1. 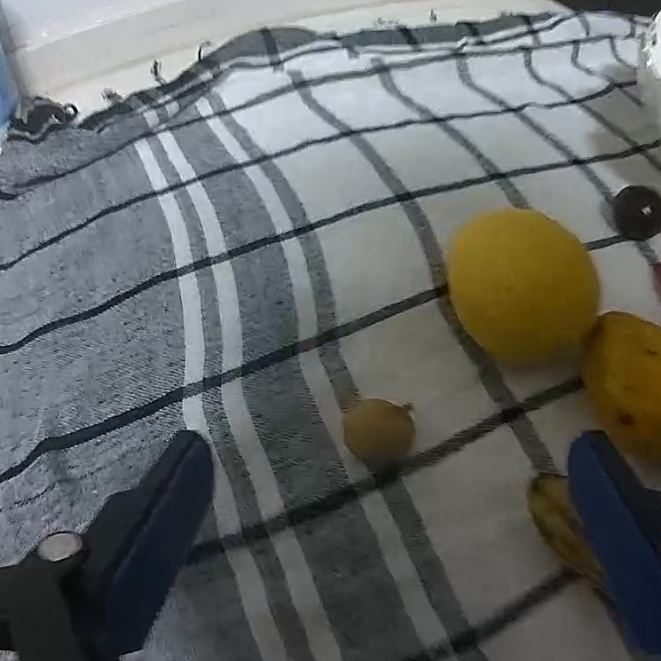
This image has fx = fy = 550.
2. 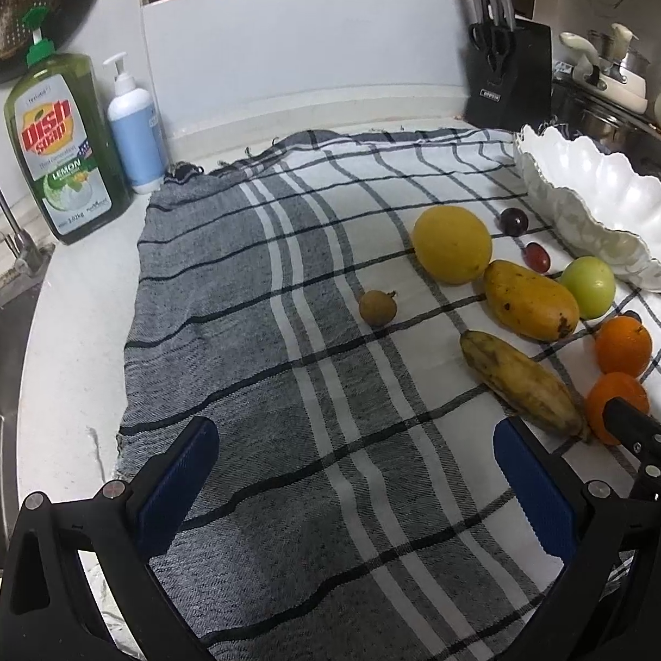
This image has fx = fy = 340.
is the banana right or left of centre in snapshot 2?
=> right
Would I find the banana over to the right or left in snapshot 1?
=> right
